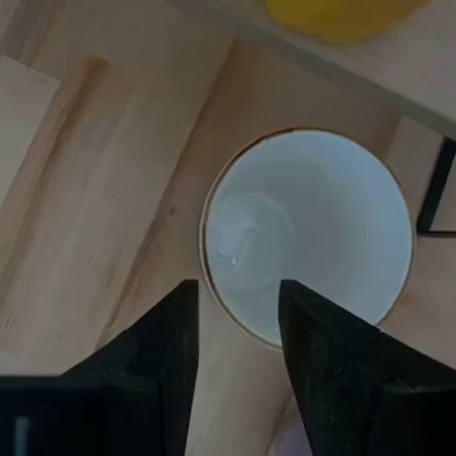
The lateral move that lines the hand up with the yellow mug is 3.4 centimetres right.
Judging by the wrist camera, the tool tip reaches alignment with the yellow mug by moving up.
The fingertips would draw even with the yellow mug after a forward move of 5.2 centimetres.
